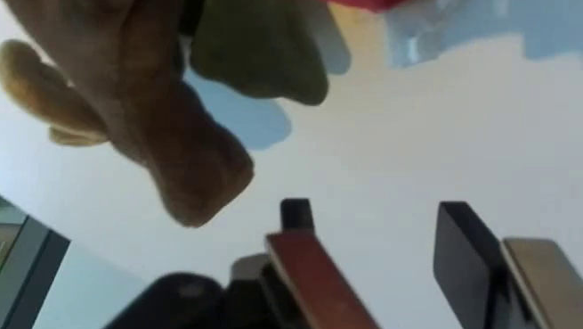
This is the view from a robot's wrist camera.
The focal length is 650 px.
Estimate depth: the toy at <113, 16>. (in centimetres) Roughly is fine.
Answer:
about 22 centimetres
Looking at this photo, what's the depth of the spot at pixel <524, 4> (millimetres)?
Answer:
about 271 millimetres
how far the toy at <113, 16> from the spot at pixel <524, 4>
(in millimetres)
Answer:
about 165 millimetres
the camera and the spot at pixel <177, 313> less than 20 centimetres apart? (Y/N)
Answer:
Y
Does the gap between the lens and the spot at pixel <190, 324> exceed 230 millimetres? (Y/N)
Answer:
N
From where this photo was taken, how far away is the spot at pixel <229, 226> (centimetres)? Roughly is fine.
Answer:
about 45 centimetres
